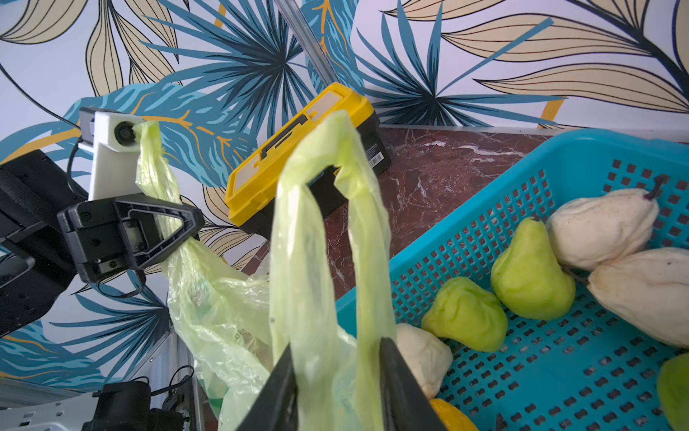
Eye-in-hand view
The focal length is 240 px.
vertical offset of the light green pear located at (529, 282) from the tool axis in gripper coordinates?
71 millimetres down.
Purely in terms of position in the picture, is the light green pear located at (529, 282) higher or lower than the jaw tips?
Higher.
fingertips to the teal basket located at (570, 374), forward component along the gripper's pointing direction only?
77 millimetres.
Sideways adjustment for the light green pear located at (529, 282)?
182 millimetres to the right.
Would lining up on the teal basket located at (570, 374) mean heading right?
Yes.
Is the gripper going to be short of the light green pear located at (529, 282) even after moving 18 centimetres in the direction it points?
No.
